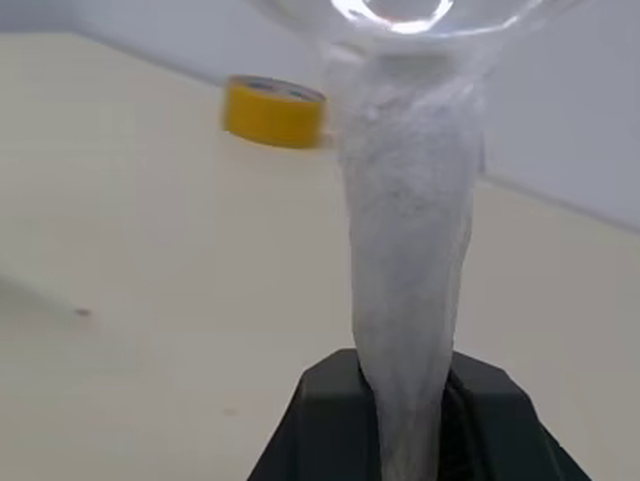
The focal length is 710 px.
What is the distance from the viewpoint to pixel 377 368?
78mm

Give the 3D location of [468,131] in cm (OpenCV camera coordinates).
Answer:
(1.5, -1.1, 7.3)

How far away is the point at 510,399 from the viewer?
75 millimetres

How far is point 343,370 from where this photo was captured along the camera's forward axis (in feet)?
0.260

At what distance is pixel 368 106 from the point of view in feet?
0.240

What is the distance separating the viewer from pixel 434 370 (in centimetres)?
7.9

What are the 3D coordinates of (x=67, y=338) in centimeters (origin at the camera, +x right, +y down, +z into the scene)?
(-9.7, 3.8, 26.9)

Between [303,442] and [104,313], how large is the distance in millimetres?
241

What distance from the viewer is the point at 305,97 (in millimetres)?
602

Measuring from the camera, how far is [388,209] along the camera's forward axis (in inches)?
2.89

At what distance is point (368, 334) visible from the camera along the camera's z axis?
7.8cm

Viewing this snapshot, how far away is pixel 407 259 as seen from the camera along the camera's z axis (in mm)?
75

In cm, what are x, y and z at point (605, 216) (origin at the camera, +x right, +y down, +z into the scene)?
(23.7, -1.9, 58.9)
